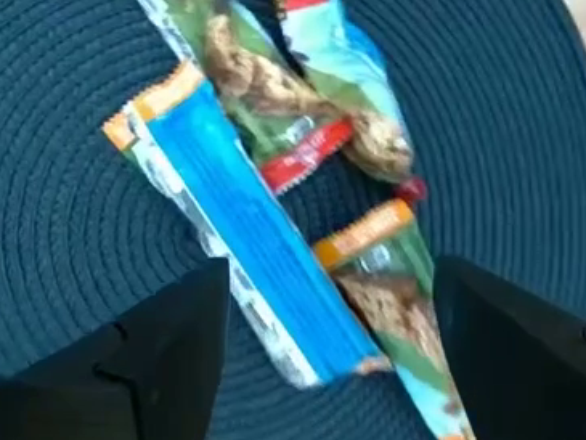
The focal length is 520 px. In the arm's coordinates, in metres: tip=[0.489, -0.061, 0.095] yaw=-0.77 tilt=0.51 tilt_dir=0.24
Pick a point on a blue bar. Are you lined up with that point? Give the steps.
Blue bar: pixel (254, 241)
Where the gripper would land: (258, 262)
Offset right in the image ~ -0.001 m
Offset up in the image ~ 0.007 m
Image right, in the arm's axes = (cos(yaw), sin(yaw)) = (cos(-0.77), sin(-0.77)) = (0.718, -0.696)
Image up, in the arm's axes = (-sin(yaw), cos(yaw)) = (0.696, 0.718)
Move = offset right * image right + offset up * image up = -0.001 * (0.718, -0.696) + 0.007 * (0.696, 0.718) = (0.004, 0.006) m
Target = tip + move = (0.489, -0.061) + (0.004, 0.006) = (0.493, -0.055) m
Distance to move = sqrt(0.004**2 + 0.006**2) = 0.007 m
Lined up (within 0.02 m)? 0.007 < 0.02, so yes
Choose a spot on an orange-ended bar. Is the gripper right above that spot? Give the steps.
Orange-ended bar: pixel (400, 318)
Where the gripper would land: (258, 262)
Offset right in the image ~ 0.054 m
Offset up in the image ~ -0.021 m
Image right, in the arm's axes = (cos(yaw), sin(yaw)) = (cos(-0.77), sin(-0.77)) = (0.718, -0.696)
Image up, in the arm's axes = (-sin(yaw), cos(yaw)) = (0.696, 0.718)
Move = offset right * image right + offset up * image up = 0.054 * (0.718, -0.696) + (-0.021) * (0.696, 0.718) = (0.024, -0.053) m
Target = tip + move = (0.489, -0.061) + (0.024, -0.053) = (0.513, -0.114) m
Distance to move = sqrt(0.024**2 + (-0.053)**2) = 0.058 m
Lined up (within 0.02 m)? 0.058 >= 0.02, so no
